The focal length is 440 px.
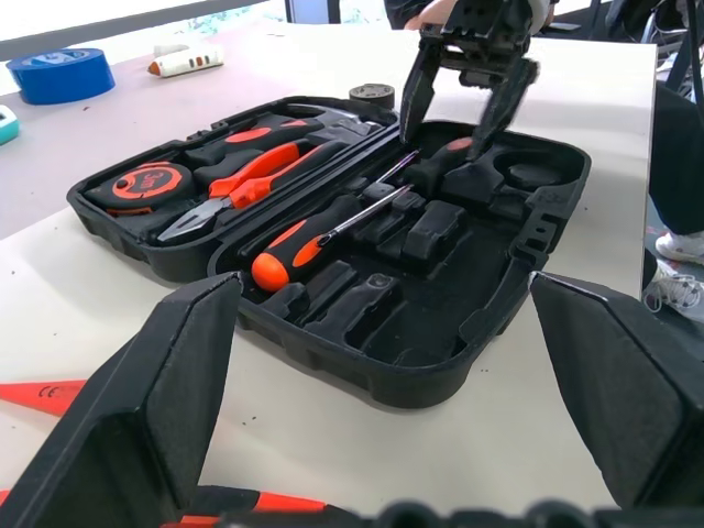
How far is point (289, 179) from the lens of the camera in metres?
0.286

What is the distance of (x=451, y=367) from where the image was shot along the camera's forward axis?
160 mm

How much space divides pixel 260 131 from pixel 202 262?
0.495 feet

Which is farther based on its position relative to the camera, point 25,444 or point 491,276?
point 491,276

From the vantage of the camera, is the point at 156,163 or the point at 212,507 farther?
the point at 156,163

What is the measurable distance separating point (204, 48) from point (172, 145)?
360 mm

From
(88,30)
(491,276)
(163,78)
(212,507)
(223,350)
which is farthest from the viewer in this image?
(88,30)

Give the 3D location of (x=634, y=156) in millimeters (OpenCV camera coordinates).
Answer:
(231, -90, 354)

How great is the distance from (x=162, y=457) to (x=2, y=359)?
0.660ft

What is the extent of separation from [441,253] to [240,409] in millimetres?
131

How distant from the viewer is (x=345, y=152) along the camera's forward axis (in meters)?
0.314

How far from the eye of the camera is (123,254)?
0.882ft

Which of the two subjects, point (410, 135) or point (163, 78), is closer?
point (410, 135)

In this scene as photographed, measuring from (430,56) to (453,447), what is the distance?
10.55 inches

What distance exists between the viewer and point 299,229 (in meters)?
0.243

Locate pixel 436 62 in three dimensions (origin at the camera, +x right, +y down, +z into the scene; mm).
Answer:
(61, -151, 319)

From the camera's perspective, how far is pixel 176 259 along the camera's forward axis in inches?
9.10

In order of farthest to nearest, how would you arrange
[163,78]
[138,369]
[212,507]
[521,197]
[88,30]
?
[88,30]
[163,78]
[521,197]
[212,507]
[138,369]

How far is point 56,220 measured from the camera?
1.006 feet

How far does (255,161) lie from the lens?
1.012 feet

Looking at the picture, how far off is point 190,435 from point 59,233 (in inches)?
11.19

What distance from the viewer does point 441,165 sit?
295mm

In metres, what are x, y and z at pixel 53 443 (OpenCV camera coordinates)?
(-0.039, 0.023, 0.055)
